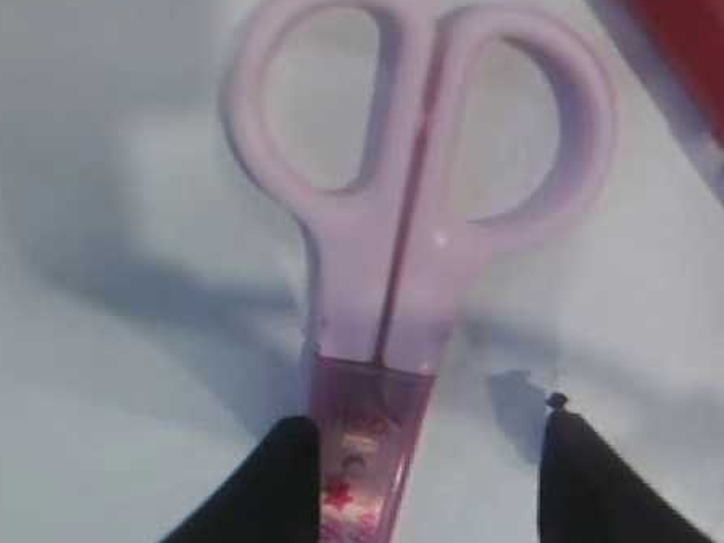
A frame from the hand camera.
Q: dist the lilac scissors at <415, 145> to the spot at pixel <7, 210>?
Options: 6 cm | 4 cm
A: 6 cm
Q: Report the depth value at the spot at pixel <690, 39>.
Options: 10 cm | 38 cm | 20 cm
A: 10 cm
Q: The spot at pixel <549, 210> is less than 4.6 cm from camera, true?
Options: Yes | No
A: No
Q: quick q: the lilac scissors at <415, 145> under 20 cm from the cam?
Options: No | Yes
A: Yes
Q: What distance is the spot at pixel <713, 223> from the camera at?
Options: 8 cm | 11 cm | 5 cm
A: 11 cm
